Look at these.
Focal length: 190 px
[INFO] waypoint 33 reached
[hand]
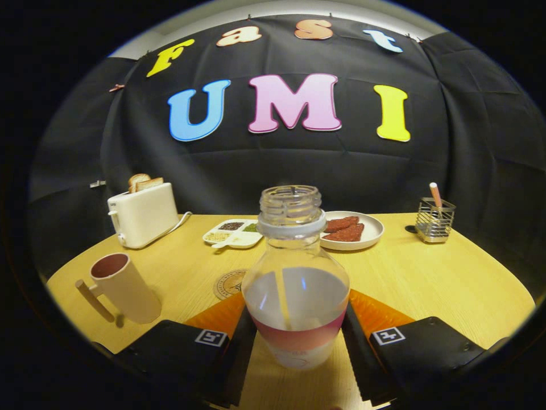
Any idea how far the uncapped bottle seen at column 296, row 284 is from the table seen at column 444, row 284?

Approximately 287 mm.

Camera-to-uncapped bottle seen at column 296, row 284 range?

Approximately 84 mm.

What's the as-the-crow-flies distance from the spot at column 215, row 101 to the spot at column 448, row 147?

Approximately 1042 mm.

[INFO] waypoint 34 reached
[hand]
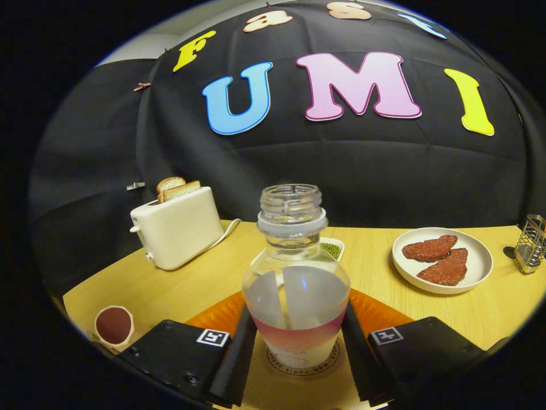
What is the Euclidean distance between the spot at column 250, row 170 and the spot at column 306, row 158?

Approximately 193 mm.

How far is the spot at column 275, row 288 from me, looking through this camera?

Approximately 85 mm.

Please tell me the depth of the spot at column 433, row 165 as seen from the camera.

Approximately 356 mm.

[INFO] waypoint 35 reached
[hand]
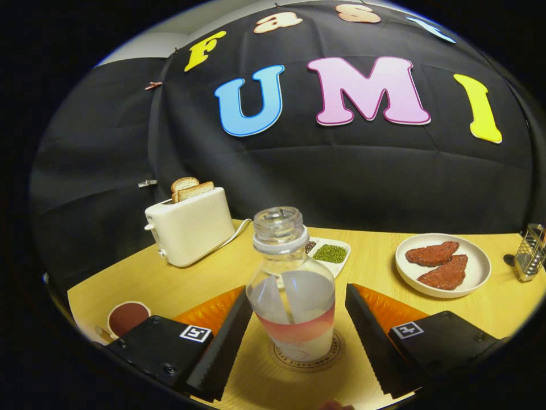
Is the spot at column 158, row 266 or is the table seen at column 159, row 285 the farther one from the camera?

The spot at column 158, row 266.

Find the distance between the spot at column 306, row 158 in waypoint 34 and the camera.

Approximately 514 mm.

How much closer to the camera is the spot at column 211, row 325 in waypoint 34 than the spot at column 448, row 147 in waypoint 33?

437 mm.

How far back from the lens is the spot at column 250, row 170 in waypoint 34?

Approximately 605 mm.

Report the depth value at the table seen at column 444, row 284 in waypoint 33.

Approximately 171 mm.

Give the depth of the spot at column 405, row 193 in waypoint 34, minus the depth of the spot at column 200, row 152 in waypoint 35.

-326 mm.

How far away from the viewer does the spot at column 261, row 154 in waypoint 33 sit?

Approximately 653 mm.

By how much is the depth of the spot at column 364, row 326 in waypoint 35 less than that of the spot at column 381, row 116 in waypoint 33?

469 mm.

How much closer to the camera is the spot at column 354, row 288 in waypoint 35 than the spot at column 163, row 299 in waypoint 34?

137 mm.

